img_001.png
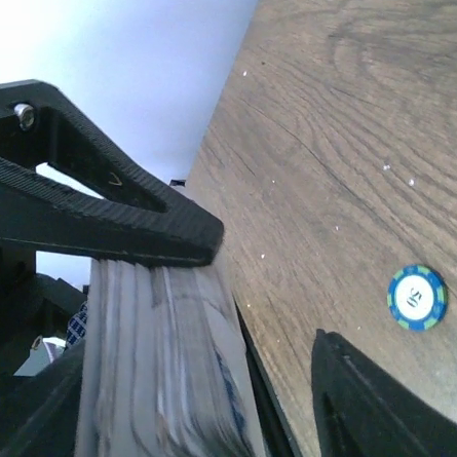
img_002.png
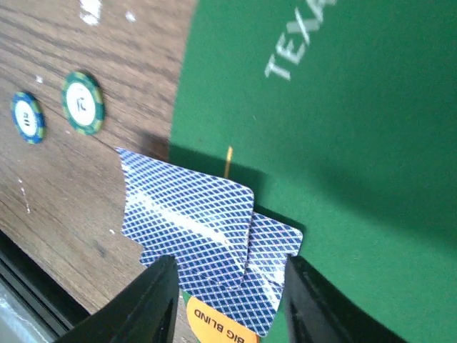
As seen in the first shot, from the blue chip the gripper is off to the left.
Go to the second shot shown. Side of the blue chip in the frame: left.
